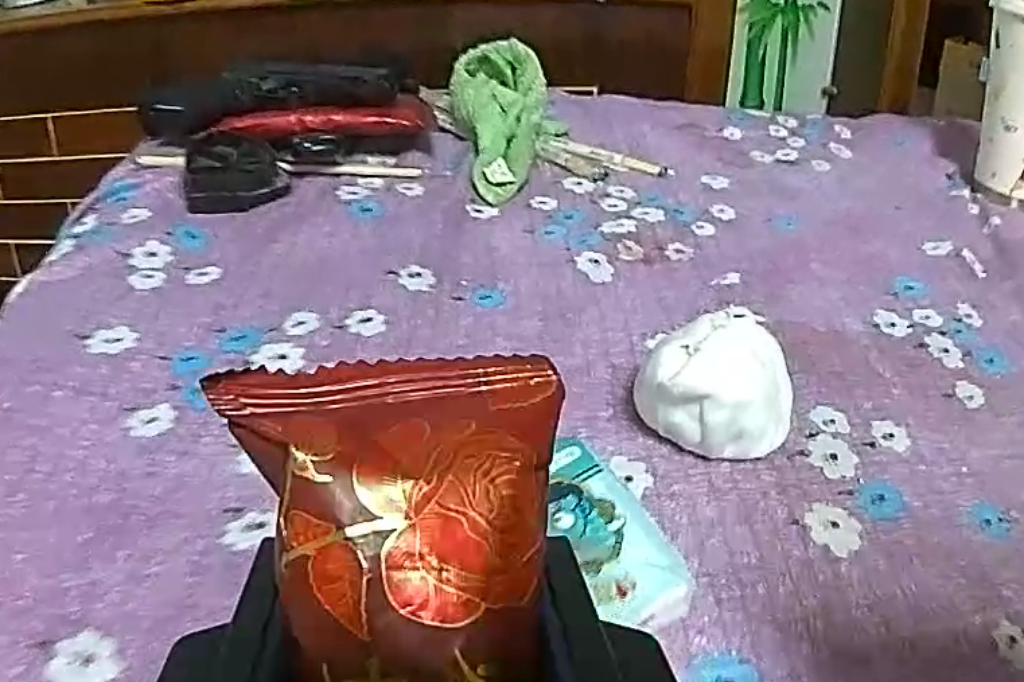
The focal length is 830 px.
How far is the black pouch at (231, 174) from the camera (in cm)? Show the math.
True span ≈ 6.6 cm
Endpoints: (183, 174), (287, 174)
Apparent span = 287 − 183 = 104 px
Depth = focal length × true span / apparent span = 830 × 6.6 / 104 = 52.7 cm
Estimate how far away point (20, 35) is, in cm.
78.9
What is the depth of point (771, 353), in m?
0.300
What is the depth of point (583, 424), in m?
0.324
